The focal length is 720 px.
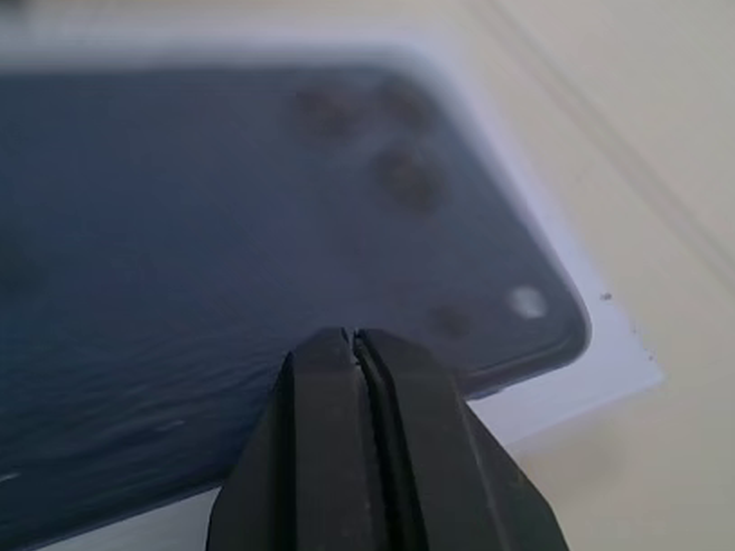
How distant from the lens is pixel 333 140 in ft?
0.45

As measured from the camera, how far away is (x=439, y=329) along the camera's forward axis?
12.1cm

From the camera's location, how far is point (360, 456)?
0.07 meters

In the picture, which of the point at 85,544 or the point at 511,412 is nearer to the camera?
the point at 85,544

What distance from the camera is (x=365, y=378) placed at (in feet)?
0.26

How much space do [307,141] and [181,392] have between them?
5.9 centimetres

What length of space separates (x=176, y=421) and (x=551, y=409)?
0.216 ft

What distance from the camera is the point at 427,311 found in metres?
0.12

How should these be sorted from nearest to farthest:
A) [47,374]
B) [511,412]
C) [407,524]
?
[407,524] < [47,374] < [511,412]

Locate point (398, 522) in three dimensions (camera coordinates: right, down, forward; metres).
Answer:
(0.003, 0.022, 0.063)

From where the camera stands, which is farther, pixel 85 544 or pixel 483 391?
pixel 483 391

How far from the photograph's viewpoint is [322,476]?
6.4 centimetres

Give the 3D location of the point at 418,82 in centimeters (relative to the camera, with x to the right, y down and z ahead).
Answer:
(1.1, -4.3, 16.4)

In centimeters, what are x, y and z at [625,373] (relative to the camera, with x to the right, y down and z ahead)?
(4.9, 1.9, 14.3)

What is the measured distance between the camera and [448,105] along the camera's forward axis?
0.538 ft

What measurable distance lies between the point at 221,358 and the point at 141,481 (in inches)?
0.81

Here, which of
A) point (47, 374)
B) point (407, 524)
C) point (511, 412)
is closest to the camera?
point (407, 524)

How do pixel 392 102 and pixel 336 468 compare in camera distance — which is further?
pixel 392 102

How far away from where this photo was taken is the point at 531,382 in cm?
12.5

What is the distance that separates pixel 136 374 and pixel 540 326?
7.2cm

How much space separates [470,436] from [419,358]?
0.044 ft

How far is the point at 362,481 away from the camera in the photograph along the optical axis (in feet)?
0.21
